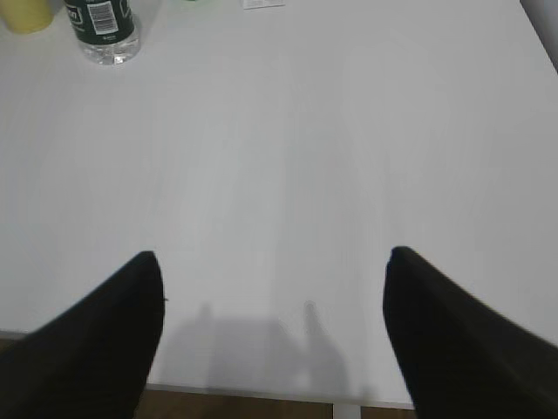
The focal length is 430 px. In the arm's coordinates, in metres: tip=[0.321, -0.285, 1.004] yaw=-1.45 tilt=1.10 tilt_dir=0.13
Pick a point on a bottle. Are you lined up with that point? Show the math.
Bottle: at (107, 34)
Where the gripper would land, going straight down: (279, 414)
Offset right in the picture ~ -0.152 m
Offset up in the picture ~ 0.311 m
Picture right, in the arm's axes = (cos(yaw), sin(yaw)) = (cos(-1.45), sin(-1.45)) = (0.121, -0.993)
Picture up, in the arm's axes = (-sin(yaw), cos(yaw)) = (0.993, 0.121)
Move = offset right * picture right + offset up * picture up = -0.152 * (0.121, -0.993) + 0.311 * (0.993, 0.121) = (0.290, 0.189) m
New position = tip + move = (0.321, -0.285) + (0.290, 0.189) = (0.611, -0.096) m
Distance to move = sqrt(0.290**2 + 0.189**2) = 0.346 m
Lined up (within 0.02 m)? 0.346 >= 0.02, so no
